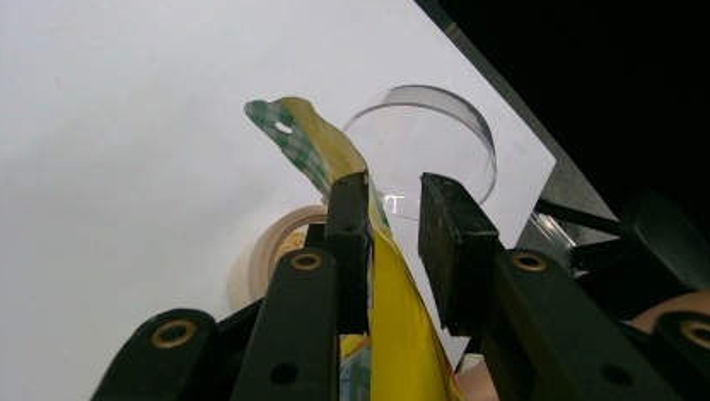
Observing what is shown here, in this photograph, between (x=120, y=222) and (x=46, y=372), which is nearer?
(x=46, y=372)

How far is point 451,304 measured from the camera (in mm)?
83

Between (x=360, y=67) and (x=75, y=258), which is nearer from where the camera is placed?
(x=75, y=258)

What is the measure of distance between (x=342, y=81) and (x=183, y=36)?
0.142 meters

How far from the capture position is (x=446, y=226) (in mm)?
85

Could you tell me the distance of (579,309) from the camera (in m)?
0.061

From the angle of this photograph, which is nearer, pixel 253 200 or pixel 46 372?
pixel 46 372

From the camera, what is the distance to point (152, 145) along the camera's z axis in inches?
10.66

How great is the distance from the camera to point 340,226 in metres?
0.083

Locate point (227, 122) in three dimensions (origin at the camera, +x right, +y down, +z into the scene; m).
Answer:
(-0.103, -0.064, 0.301)

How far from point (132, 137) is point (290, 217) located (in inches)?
5.90

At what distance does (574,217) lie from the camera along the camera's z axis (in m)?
1.334

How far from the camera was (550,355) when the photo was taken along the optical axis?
53 mm

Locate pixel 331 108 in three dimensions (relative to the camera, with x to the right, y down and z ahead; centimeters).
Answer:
(-2.2, -8.7, 34.8)

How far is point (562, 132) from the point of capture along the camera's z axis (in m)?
1.190

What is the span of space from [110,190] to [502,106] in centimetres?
42.0

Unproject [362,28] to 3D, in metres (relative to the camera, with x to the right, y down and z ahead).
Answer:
(0.008, -0.183, 0.393)

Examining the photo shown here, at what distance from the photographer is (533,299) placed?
64 millimetres

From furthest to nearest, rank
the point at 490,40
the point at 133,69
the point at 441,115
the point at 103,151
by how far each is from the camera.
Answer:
1. the point at 490,40
2. the point at 133,69
3. the point at 103,151
4. the point at 441,115

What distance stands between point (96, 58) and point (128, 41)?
0.027 m

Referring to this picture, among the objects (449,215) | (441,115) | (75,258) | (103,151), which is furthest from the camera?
(103,151)

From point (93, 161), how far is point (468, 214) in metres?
0.265

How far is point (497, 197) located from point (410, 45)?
0.197 m
